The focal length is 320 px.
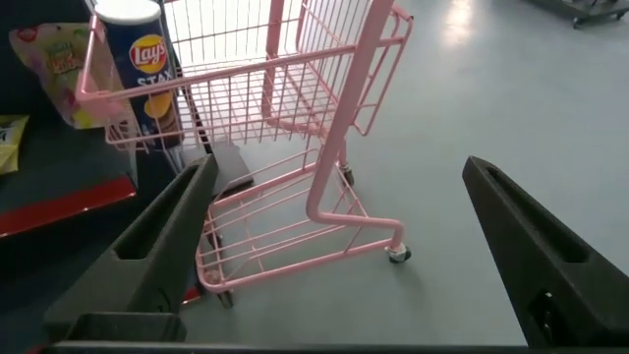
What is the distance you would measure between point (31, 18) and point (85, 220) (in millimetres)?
402

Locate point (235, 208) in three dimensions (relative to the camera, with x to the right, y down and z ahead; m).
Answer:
(-0.274, 0.112, 1.137)

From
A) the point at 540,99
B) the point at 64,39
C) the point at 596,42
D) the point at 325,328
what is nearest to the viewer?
the point at 64,39

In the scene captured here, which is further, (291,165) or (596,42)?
(596,42)

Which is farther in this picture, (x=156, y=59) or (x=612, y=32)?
(x=612, y=32)

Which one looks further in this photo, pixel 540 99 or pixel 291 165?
pixel 540 99

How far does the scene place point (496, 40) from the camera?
2040mm

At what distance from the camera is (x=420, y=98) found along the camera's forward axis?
1.623 meters

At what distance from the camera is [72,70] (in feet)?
2.068

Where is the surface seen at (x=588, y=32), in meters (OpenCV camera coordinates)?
(1.844, -0.969, 2.148)

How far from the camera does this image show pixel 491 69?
1.818 m

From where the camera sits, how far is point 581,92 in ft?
5.583

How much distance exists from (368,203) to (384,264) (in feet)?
0.819

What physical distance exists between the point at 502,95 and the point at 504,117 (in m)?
0.182

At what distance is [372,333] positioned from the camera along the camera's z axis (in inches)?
36.39

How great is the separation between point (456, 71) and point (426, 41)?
34.1cm

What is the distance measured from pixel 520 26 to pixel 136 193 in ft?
8.542

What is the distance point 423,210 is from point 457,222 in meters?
0.126

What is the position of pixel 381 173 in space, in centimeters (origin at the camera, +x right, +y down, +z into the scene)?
(28.2, -1.5, 132.1)

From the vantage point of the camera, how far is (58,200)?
0.579 metres

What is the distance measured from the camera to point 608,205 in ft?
4.062

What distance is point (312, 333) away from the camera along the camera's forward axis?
91.9cm

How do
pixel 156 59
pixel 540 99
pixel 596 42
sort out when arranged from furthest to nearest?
pixel 596 42
pixel 540 99
pixel 156 59
